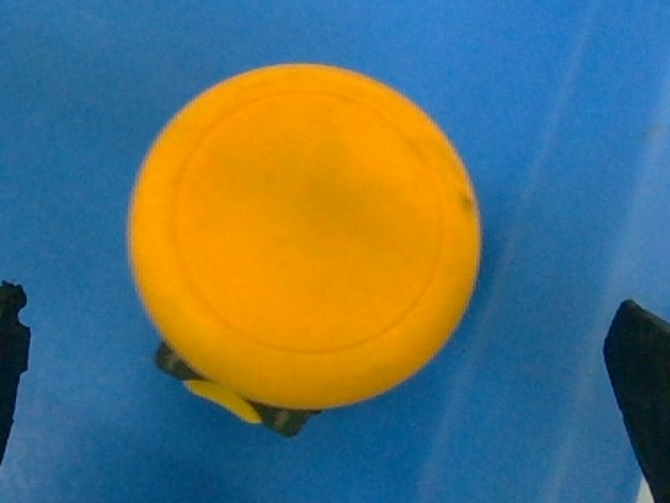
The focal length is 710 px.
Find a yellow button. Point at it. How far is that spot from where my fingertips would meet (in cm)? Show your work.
Where the fingertips would meet: pixel (314, 320), depth ~ 10.1 cm
Yellow button: pixel (304, 226), depth ~ 7.9 cm
Forward = object depth - fingertip depth = 7.9 - 10.1 = -2.2 cm
Right of the fingertips ~ -0.3 cm
Down from the fingertips ~ -1.5 cm
Total distance = sqrt(forward**2 + right**2 + down**2) = sqrt((-2.2)**2 + (-0.3)**2 + (-1.5)**2) = 2.7 cm
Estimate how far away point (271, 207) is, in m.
0.079
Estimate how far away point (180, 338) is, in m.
0.077
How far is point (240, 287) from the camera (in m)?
0.076
